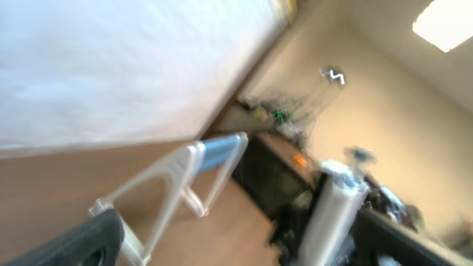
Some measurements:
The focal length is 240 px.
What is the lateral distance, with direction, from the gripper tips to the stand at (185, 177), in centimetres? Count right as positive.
-10.5

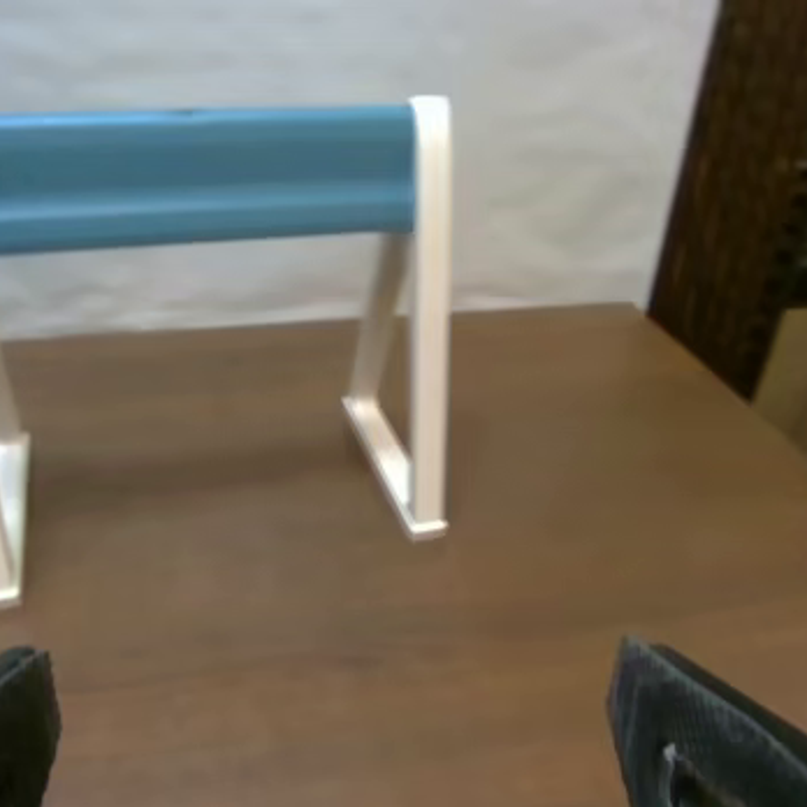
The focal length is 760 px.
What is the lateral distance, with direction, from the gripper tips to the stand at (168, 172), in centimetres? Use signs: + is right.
-9.9

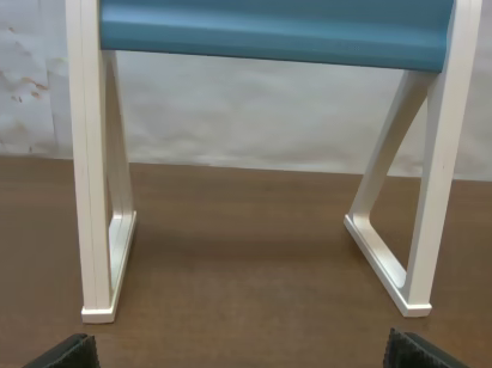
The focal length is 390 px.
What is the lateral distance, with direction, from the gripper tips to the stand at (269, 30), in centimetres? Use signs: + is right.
+1.5

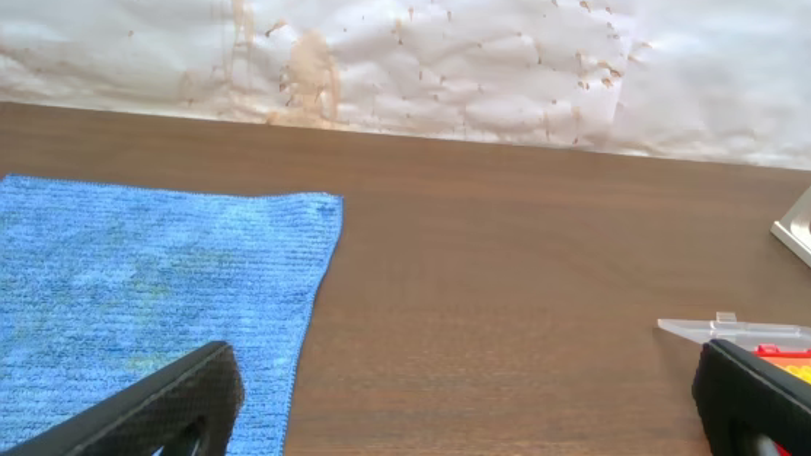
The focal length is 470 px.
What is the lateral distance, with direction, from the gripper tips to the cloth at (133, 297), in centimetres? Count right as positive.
-23.0

